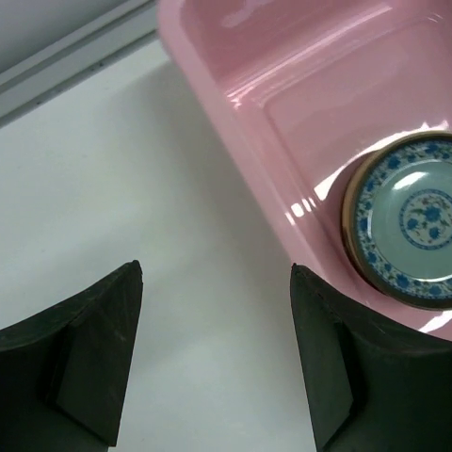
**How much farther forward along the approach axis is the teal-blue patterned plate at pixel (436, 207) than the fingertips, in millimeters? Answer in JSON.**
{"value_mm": 136}

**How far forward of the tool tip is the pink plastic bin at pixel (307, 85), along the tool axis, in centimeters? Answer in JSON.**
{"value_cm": 26}

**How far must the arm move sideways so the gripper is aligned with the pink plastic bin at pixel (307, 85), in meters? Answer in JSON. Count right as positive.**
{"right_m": 0.08}

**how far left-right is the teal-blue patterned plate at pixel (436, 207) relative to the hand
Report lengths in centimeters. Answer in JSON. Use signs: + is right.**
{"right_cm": 19}

